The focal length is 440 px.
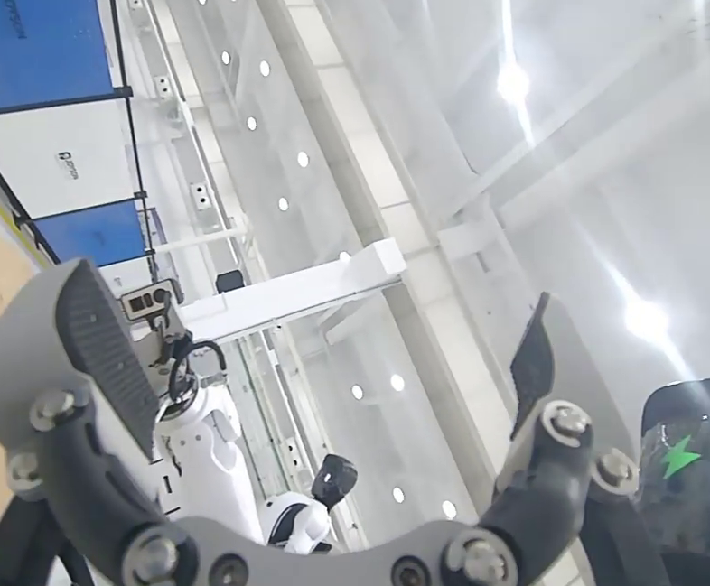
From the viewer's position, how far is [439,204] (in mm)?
5242

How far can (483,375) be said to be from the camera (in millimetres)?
5301

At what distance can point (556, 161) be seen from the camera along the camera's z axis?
442.7 centimetres

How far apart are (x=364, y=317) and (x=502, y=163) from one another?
2.905 meters

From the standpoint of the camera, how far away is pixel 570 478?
0.246ft

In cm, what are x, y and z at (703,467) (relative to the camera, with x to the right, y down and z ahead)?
(35.4, 17.8, 45.4)

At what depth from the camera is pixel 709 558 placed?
1.353 ft

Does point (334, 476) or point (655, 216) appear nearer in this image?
point (334, 476)

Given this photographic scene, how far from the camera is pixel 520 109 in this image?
4.337m

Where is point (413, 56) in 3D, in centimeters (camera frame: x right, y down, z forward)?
(68.0, -275.1, 491.7)

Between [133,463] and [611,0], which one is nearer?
[133,463]

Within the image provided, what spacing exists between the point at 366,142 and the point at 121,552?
5673 millimetres

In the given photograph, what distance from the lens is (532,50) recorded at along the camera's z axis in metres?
4.156

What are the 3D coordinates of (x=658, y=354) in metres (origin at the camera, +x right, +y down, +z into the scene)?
(2.861, 0.583, 4.255)

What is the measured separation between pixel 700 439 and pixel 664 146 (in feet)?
13.749

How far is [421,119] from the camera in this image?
5033 mm

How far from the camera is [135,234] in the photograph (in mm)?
4380

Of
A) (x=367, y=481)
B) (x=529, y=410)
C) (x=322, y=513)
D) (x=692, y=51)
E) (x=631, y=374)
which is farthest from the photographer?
(x=367, y=481)

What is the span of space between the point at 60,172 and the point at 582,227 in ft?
15.555

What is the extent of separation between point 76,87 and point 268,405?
540.1 centimetres

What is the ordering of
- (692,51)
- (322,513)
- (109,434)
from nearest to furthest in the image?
(109,434), (322,513), (692,51)

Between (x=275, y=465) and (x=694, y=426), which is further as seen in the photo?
(x=275, y=465)

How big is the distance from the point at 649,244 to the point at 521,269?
47.63 inches
